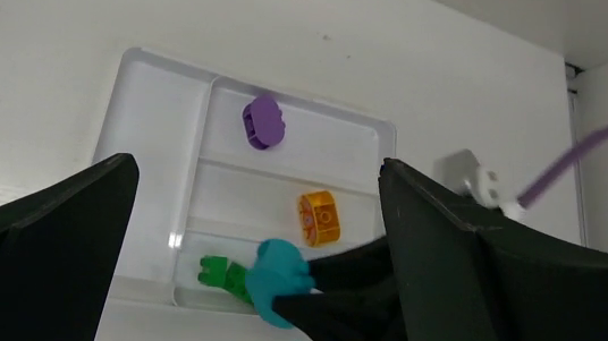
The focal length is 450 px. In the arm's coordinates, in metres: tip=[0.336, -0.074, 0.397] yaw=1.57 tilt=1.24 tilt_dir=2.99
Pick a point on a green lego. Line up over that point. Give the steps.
Green lego: pixel (212, 275)
Spot straight below the gripper: (126, 234)
Gap right in the picture ~ 0.095 m
Gap up in the picture ~ -0.041 m
Picture right, in the arm's axes = (cos(yaw), sin(yaw)) = (cos(1.57), sin(1.57)) = (0.001, 1.000)
Picture up, in the arm's axes = (-sin(yaw), cos(yaw)) = (-1.000, 0.001)
Move = gap right * picture right + gap up * picture up = 0.095 * (0.001, 1.000) + (-0.041) * (-1.000, 0.001) = (0.041, 0.095) m
Target = tip + move = (0.336, -0.074) + (0.041, 0.095) = (0.377, 0.021) m
Distance to move = sqrt(0.041**2 + 0.095**2) = 0.103 m
Already lined up (within 0.02 m)? 0.103 >= 0.02, so no
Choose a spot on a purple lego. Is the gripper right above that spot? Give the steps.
Purple lego: pixel (261, 114)
Spot straight below the gripper: (126, 234)
Gap right in the picture ~ 0.140 m
Gap up in the picture ~ 0.146 m
Picture right, in the arm's axes = (cos(yaw), sin(yaw)) = (cos(1.57), sin(1.57)) = (0.001, 1.000)
Picture up, in the arm's axes = (-sin(yaw), cos(yaw)) = (-1.000, 0.001)
Move = gap right * picture right + gap up * picture up = 0.140 * (0.001, 1.000) + 0.146 * (-1.000, 0.001) = (-0.146, 0.140) m
Target = tip + move = (0.336, -0.074) + (-0.146, 0.140) = (0.190, 0.066) m
Distance to move = sqrt((-0.146)**2 + 0.140**2) = 0.202 m
Lined up (within 0.02 m)? 0.202 >= 0.02, so no
